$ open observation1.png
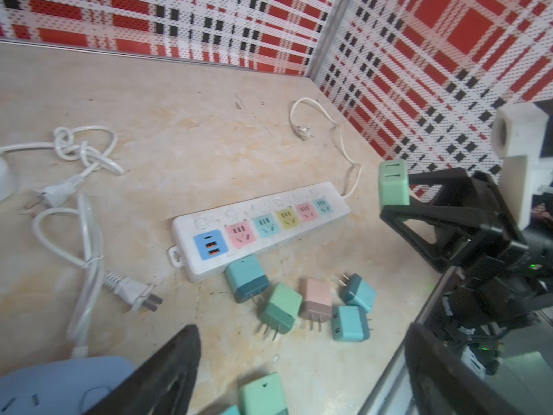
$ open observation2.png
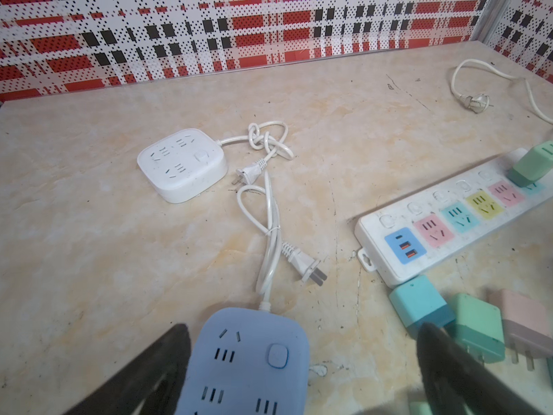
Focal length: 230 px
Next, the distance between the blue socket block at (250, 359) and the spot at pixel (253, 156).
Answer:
Approximately 263 millimetres.
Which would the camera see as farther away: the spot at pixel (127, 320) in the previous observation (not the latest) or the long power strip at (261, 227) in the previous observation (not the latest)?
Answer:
The long power strip at (261, 227) in the previous observation (not the latest).
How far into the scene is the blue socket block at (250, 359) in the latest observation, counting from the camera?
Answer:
Approximately 196 millimetres.
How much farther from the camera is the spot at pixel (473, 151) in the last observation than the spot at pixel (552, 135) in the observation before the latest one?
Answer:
221 millimetres.
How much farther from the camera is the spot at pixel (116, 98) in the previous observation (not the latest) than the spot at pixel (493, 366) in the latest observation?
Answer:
235 millimetres.
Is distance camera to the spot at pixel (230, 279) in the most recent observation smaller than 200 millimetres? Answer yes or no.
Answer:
No.
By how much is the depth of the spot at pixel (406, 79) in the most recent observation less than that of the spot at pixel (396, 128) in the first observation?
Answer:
216 millimetres.
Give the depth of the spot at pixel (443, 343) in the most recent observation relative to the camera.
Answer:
Approximately 74 millimetres.
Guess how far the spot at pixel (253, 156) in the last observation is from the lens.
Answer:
Approximately 374 millimetres.
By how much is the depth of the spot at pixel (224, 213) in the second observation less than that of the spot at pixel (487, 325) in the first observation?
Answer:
58 millimetres.
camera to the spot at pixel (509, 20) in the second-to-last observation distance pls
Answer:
Approximately 466 millimetres.
